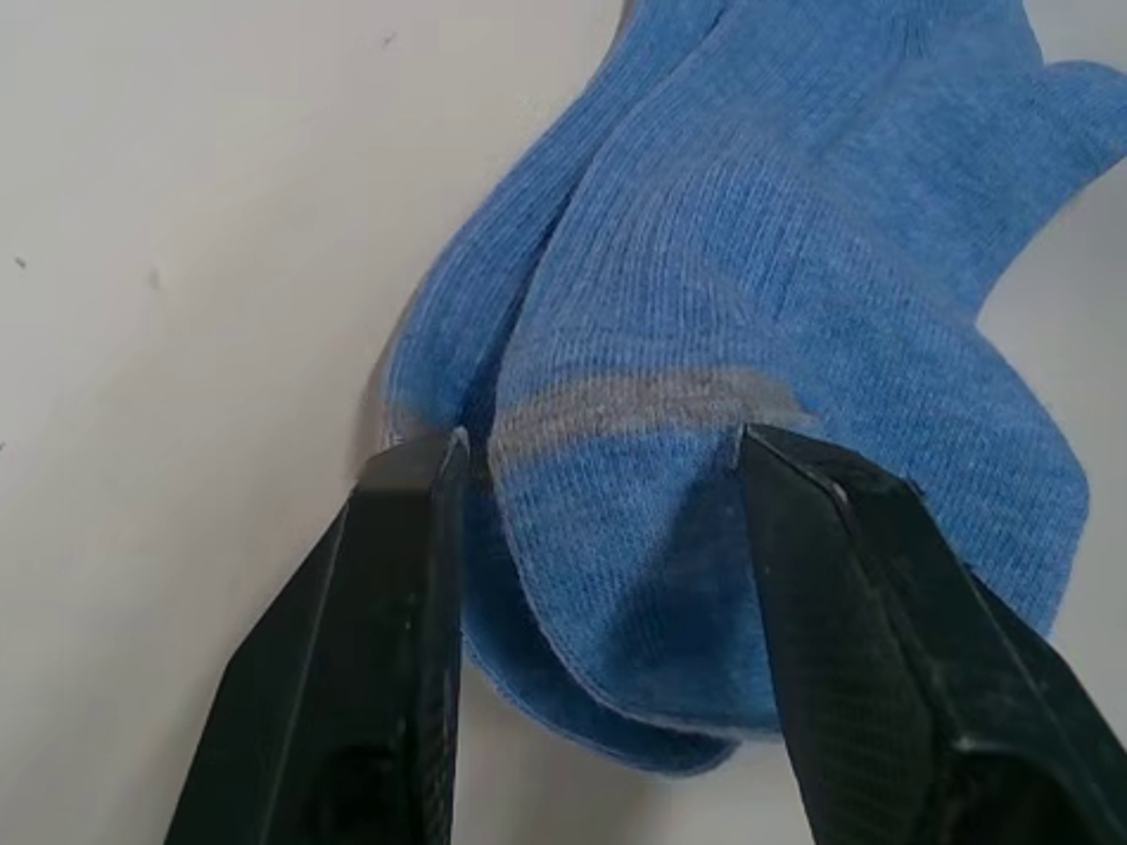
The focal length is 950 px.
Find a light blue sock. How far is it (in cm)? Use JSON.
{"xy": [786, 240], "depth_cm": 13.1}
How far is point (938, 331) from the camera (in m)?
0.126
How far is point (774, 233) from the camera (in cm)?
13.1
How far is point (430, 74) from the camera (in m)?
0.172
